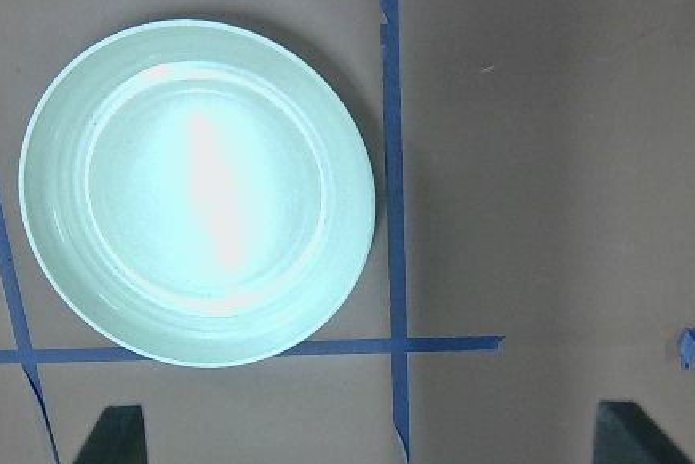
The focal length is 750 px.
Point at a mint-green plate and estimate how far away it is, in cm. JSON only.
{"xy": [197, 192], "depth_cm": 42.4}
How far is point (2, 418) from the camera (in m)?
0.50
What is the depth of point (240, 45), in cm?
38.2
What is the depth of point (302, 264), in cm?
43.0
